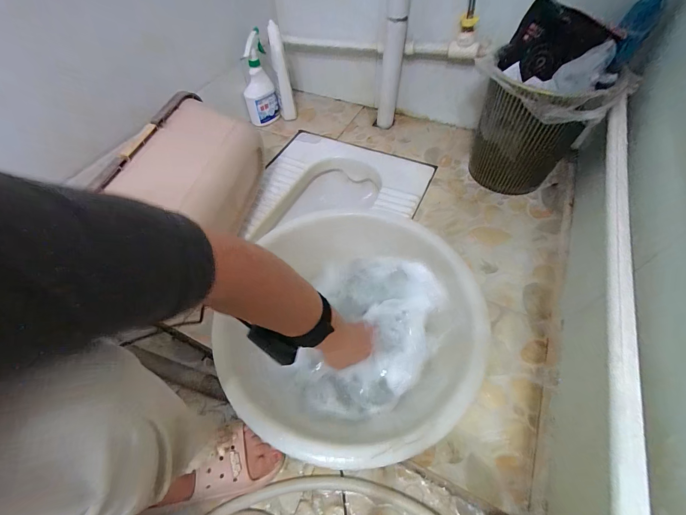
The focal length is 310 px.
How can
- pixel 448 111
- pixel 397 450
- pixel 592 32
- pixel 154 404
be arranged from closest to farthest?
pixel 154 404 < pixel 397 450 < pixel 592 32 < pixel 448 111

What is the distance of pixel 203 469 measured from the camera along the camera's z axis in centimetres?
45.8

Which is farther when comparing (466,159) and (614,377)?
(466,159)

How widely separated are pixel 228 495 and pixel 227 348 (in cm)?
26.0

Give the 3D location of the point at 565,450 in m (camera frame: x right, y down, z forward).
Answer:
(0.310, 0.269, 0.425)

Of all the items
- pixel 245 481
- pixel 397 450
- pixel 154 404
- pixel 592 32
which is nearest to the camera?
pixel 154 404

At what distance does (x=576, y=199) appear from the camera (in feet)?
2.30

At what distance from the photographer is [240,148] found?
60.9cm

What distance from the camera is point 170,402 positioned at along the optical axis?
28.6cm

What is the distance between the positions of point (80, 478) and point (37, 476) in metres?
0.02

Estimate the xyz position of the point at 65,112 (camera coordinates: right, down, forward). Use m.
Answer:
(-0.550, -0.287, 0.605)

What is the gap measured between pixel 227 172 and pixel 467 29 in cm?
61.6

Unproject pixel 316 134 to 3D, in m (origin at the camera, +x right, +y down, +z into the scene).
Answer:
(-0.080, -0.365, 0.906)

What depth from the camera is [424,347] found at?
49.0cm

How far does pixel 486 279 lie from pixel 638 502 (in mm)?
391

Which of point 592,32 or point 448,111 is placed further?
point 448,111

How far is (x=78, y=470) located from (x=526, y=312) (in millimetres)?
618

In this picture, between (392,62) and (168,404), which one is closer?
(168,404)

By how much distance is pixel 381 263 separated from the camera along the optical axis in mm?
541

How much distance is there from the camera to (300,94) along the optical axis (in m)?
1.03

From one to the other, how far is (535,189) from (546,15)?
33.4 cm

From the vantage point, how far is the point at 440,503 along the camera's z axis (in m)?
0.49

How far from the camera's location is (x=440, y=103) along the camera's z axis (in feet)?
2.90
